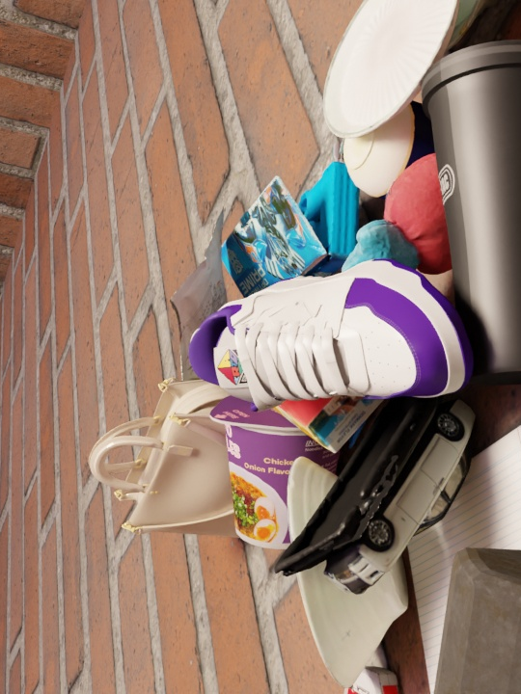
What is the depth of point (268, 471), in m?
0.753
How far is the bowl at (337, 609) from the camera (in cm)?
68.2
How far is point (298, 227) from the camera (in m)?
0.837
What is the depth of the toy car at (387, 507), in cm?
61.8
